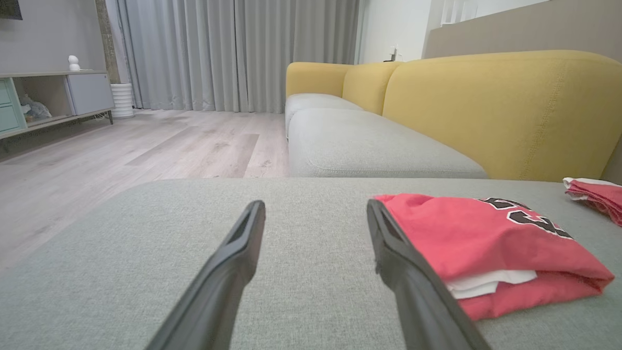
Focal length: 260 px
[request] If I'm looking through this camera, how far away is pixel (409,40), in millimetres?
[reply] about 1973mm
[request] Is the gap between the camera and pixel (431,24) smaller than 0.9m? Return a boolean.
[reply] false
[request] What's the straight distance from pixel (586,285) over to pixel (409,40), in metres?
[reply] about 2.142m
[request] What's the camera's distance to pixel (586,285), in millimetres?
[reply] about 221mm
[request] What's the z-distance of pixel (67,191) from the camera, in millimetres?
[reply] about 1186mm
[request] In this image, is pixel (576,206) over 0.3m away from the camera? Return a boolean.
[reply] true
